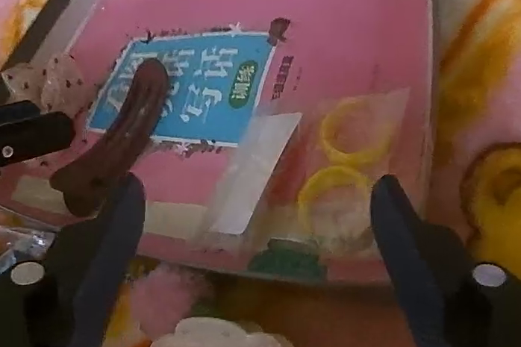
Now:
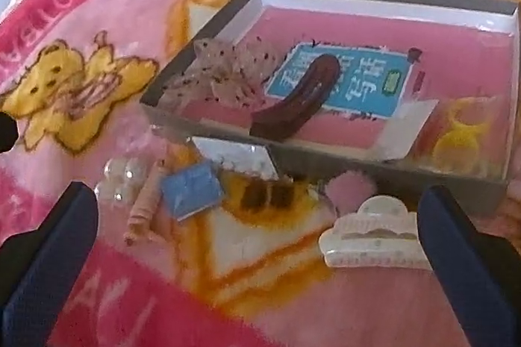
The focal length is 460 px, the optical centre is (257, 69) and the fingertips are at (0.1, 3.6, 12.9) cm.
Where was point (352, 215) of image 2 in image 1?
[169, 339]
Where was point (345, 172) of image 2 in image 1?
[156, 268]
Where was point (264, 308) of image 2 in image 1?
out of view
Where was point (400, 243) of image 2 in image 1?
out of view
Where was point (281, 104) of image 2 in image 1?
[99, 144]
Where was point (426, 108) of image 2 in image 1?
[284, 130]
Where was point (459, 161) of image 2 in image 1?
[339, 211]
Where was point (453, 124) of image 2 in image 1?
[326, 153]
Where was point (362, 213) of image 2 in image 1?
[181, 336]
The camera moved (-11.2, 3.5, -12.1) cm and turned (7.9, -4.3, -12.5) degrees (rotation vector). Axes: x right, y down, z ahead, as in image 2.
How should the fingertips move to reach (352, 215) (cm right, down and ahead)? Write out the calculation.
In image 1: (169, 339)
Lens distortion: too large to triangulate
Estimated depth ~ 27.6 cm
Right of the camera ~ 6.0 cm
Down from the camera ~ 9.3 cm
From the fingertips = (right, down, depth) - fingertips = (6.0, 9.3, 27.6) - (0.1, 3.6, 12.9) = (5.9, 5.7, 14.7) cm
Between the fingers? no
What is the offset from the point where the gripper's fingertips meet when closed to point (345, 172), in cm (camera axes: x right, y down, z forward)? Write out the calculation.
In image 1: (156, 268)
Lens distortion: large, but it mostly cancels out here
Without the rotation = (156, 268) rotated by (-7.9, 4.3, 12.5) degrees = (136, 319)
Disparity in x = 136 - 345 = -209 px
Pixels from centre = 136 - 257 = -121 px
Depth = (focal length * move right - pixels from centre * move ahead) / disparity = (460 * (-11.2) - (-121) * (-12.1)) / (-209) = (-5152 - 1464.1) / (-209) = -6616.1 / (-209) = 31.7 cm
Right of the camera ~ 6.2 cm
Down from the camera ~ 7.3 cm
From the fingertips = (right, down, depth) - fingertips = (6.2, 7.3, 31.7) - (0.1, 3.6, 12.9) = (6.1, 3.7, 18.8) cm
Between the fingers? no
